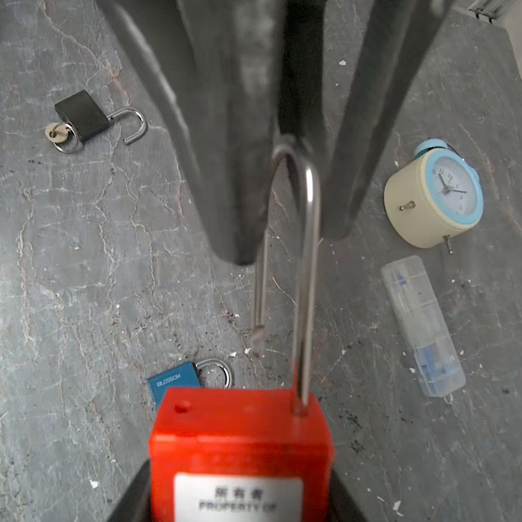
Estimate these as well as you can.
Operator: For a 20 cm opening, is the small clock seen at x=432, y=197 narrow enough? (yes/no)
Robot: yes
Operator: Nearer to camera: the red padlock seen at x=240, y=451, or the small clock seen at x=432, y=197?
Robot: The red padlock is the nearer one.
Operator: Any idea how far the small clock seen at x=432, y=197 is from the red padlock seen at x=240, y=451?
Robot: Close to 0.330 m.
